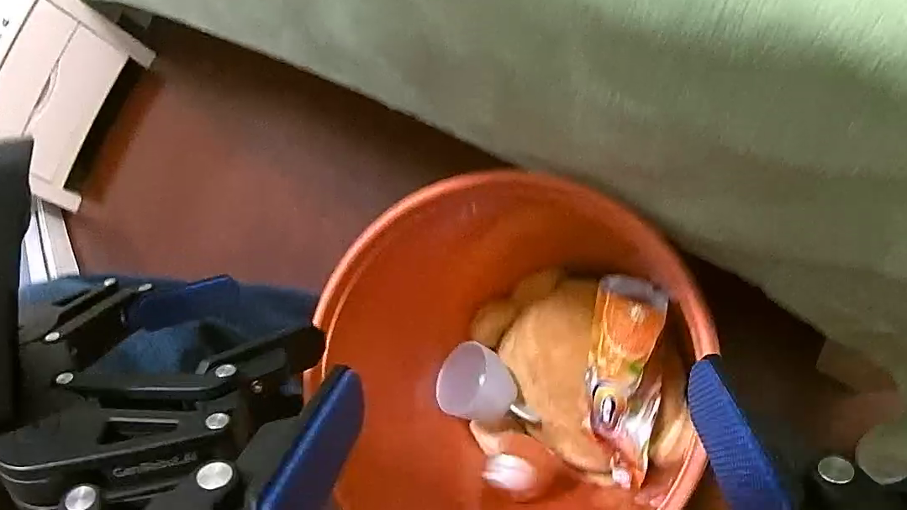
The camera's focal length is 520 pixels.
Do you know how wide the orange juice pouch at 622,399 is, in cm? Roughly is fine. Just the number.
5

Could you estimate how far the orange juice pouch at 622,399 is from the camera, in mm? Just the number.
311

